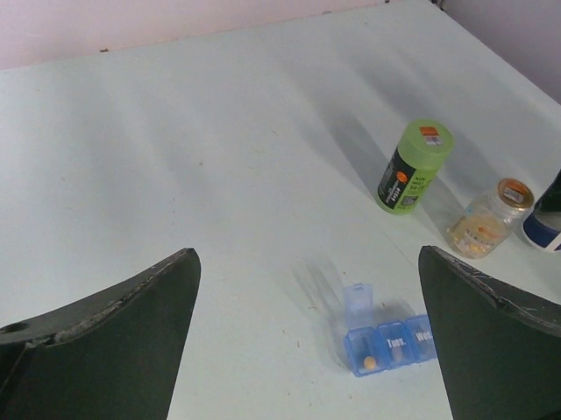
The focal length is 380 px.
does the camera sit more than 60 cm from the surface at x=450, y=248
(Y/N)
N
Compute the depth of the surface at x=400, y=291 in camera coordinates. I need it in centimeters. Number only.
37.6
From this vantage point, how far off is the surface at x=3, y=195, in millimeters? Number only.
406
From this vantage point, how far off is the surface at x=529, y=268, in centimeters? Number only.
40.3
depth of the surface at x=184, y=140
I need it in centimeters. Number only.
47.1
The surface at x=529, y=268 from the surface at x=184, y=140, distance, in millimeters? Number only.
432
